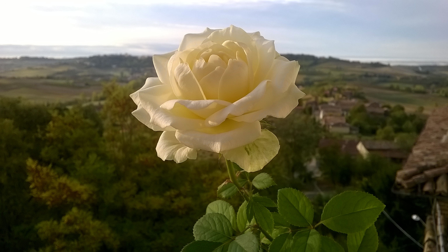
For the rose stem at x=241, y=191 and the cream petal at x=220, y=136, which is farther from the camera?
rose stem
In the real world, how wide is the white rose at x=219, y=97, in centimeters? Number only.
10.0
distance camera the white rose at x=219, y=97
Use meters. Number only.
0.213
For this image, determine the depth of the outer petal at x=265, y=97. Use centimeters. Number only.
20.9
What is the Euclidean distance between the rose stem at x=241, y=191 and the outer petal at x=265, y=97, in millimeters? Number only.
78
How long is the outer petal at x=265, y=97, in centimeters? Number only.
6.2
